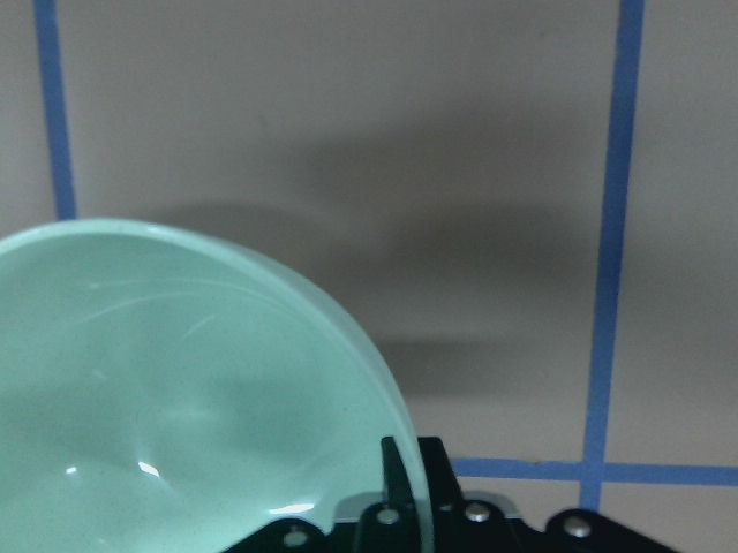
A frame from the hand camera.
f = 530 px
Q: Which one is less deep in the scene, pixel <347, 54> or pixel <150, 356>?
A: Pixel <150, 356>.
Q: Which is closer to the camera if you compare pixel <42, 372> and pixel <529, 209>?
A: Pixel <42, 372>.
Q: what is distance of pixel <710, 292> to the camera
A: 0.228 metres.
